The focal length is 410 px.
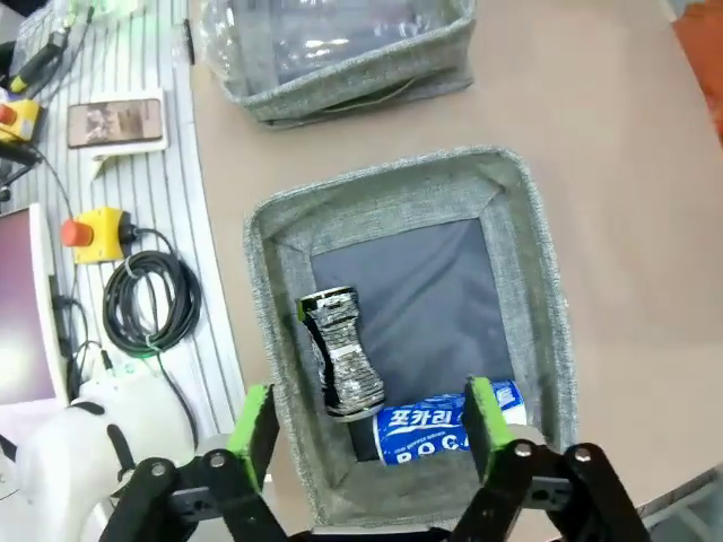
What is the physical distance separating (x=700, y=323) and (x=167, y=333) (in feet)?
2.150

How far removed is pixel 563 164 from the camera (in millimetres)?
354

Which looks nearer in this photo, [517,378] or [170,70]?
[517,378]

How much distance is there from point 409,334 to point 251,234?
16.4cm

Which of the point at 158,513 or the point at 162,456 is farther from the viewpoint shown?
the point at 162,456

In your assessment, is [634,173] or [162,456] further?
[162,456]

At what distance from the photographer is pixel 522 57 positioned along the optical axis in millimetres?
357

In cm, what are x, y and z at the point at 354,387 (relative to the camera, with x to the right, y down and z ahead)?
(-0.6, 9.2, 33.5)

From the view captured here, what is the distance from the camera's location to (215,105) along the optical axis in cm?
39.2

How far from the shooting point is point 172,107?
1.793 feet

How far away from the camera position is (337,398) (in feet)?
1.099

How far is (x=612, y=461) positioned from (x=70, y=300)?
0.788 meters

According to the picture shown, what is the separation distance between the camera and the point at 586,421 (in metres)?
0.349

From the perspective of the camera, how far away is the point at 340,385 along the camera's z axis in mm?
334

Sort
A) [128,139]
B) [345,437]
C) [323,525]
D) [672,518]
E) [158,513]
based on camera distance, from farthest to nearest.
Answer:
[672,518]
[128,139]
[345,437]
[323,525]
[158,513]

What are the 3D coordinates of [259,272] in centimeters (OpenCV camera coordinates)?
(-7.7, -0.4, 30.3)

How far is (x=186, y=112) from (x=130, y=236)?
0.205 metres

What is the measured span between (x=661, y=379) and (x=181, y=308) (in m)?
0.587

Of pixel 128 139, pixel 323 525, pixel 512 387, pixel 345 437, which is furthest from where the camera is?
pixel 128 139

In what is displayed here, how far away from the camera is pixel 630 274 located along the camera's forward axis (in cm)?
34.6

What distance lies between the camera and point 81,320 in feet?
1.790

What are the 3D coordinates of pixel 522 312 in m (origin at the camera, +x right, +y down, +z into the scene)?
(0.146, 0.031, 0.347)

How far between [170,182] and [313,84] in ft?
1.140
